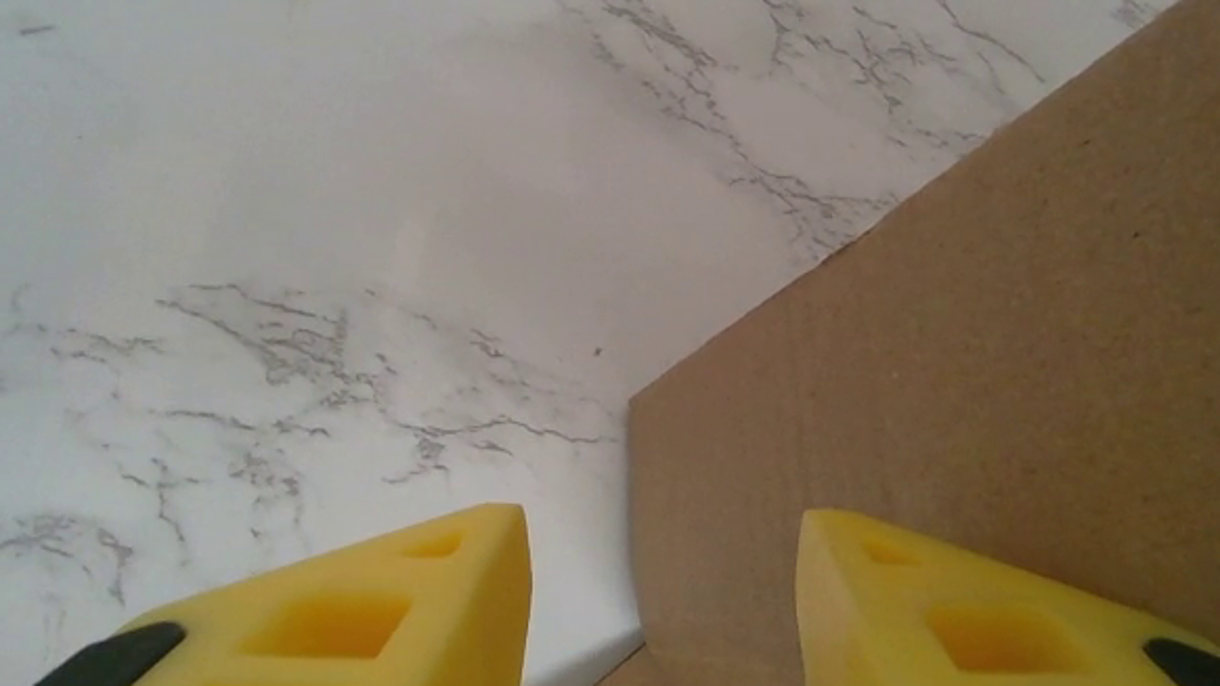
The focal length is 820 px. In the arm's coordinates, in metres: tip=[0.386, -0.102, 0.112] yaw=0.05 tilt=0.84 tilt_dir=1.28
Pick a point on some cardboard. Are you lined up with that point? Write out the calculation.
Cardboard: at (1061, 370)
Where the gripper would land, going straight down: (513, 528)
Gap right in the image: about 0.029 m
Gap up in the image: about 0.019 m
Image right, in the arm's axes = (cos(yaw), sin(yaw)) = (cos(0.05), sin(0.05)) = (0.999, 0.050)
Image up, in the arm's axes = (-sin(yaw), cos(yaw)) = (-0.050, 0.999)
Move = gap right * image right + gap up * image up = 0.029 * (0.999, 0.050) + 0.019 * (-0.050, 0.999) = (0.028, 0.020) m
New position = tip + move = (0.386, -0.102) + (0.028, 0.020) = (0.414, -0.082) m
Distance to move = sqrt(0.028^2 + 0.020^2) = 0.034 m
Lined up (within 0.02 m)? 0.034 >= 0.02, so no
